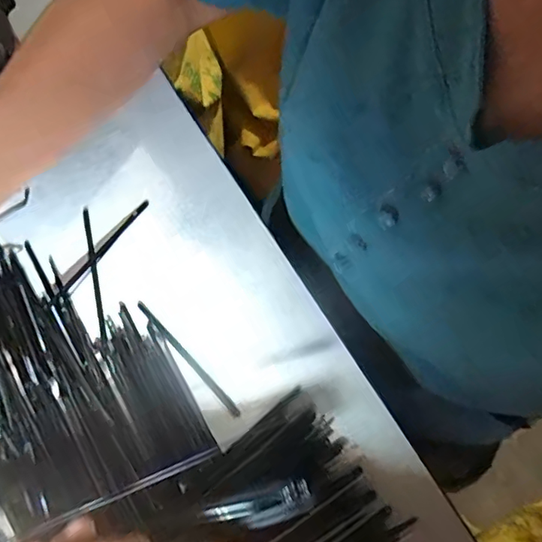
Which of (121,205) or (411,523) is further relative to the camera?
(121,205)

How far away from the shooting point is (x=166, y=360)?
0.334 meters

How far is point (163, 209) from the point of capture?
366mm

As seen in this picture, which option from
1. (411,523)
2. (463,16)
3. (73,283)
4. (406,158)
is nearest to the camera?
(463,16)

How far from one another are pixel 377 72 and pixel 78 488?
280 mm

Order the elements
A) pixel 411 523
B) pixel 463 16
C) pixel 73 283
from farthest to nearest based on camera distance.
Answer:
1. pixel 73 283
2. pixel 411 523
3. pixel 463 16

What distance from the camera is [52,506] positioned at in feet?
0.962

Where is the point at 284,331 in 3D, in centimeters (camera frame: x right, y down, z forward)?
(0.9, 4.0, 34.2)

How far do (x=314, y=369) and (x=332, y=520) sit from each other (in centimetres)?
8.8

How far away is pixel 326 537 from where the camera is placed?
11.66 inches

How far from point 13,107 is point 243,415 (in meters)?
0.219

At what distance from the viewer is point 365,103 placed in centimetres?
25.9

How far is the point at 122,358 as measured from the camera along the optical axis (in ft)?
1.087

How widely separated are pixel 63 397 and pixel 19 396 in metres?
0.030

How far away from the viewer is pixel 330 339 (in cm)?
33.7

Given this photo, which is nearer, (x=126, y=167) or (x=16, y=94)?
(x=16, y=94)

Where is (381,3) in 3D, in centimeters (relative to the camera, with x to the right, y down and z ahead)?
(4.9, -11.9, 22.8)

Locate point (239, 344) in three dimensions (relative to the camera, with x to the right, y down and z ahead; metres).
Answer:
(-0.021, 0.049, 0.340)

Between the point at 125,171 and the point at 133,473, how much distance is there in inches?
8.10

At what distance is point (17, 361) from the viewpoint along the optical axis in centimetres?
33.0

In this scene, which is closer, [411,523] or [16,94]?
[16,94]

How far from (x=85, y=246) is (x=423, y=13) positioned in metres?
0.260

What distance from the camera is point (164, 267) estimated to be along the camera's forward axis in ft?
1.154
